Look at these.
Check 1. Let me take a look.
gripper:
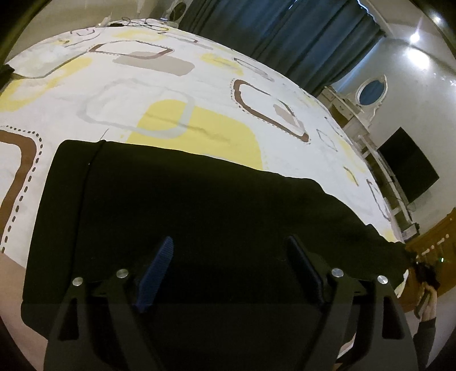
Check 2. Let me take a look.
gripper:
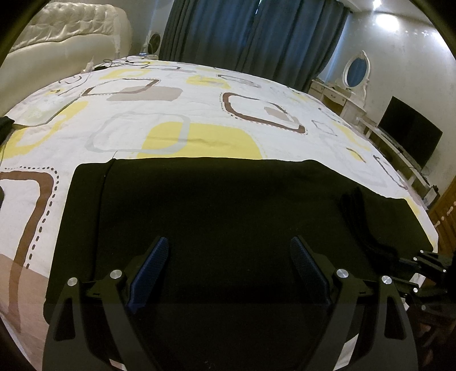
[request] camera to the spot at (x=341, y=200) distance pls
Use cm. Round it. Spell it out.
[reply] Twenty-one centimetres.
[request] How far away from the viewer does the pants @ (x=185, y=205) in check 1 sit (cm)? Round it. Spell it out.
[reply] Thirteen centimetres.
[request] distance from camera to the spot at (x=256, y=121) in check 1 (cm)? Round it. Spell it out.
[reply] Thirty-four centimetres.
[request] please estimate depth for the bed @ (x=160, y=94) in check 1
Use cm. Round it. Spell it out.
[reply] Twenty-four centimetres.
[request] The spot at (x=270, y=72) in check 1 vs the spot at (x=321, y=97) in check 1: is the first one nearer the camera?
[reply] Yes.
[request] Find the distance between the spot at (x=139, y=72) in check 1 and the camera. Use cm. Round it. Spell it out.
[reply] Twenty-six centimetres.
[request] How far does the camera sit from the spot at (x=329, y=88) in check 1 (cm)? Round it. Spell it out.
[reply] Two hundred thirty-six centimetres.
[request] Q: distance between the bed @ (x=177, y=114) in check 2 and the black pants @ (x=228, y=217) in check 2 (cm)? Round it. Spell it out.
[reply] Twenty-seven centimetres.
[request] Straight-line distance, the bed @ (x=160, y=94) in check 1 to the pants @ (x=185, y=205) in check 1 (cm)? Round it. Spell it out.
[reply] Twenty-two centimetres.
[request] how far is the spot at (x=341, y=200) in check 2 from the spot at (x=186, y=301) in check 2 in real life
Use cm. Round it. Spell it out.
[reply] Twenty-two centimetres.
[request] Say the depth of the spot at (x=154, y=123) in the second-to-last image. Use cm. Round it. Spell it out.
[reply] Twenty centimetres.
